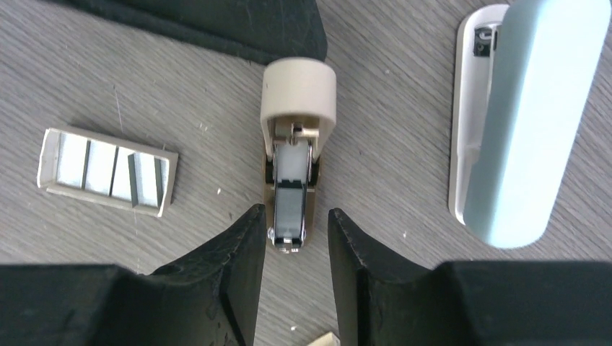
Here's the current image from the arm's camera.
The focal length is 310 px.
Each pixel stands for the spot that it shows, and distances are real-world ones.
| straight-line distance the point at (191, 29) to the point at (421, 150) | 12.6 cm |
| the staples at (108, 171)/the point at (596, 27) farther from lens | the staples at (108, 171) |
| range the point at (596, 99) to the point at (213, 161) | 19.8 cm |
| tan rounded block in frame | yes |
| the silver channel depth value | 14.0 cm |
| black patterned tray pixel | not in this picture |
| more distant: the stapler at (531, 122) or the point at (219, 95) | the point at (219, 95) |
